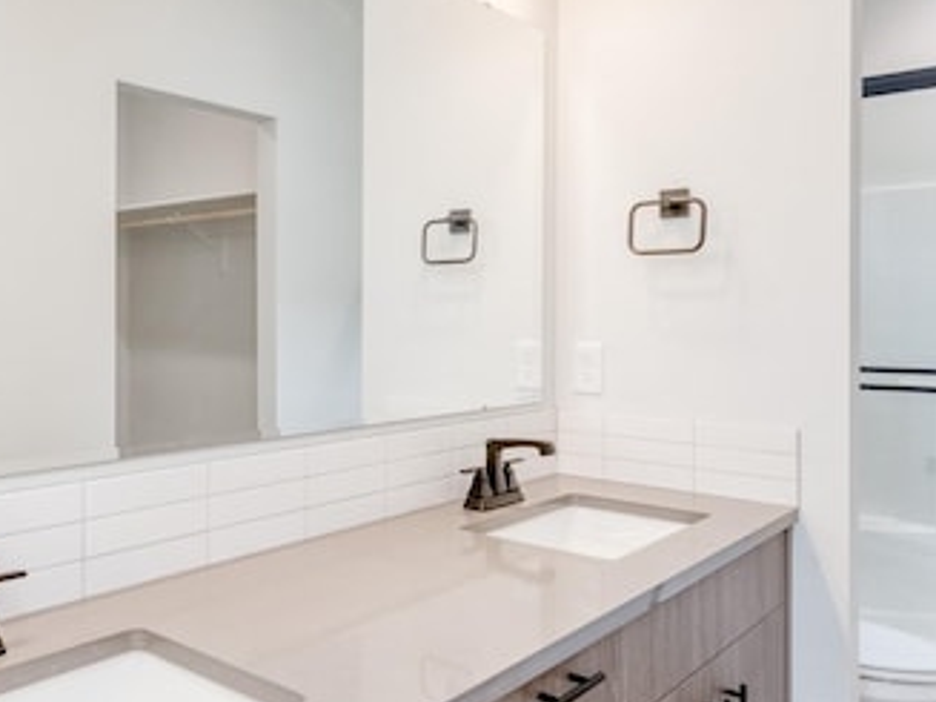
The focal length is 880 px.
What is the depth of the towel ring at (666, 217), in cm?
191.2
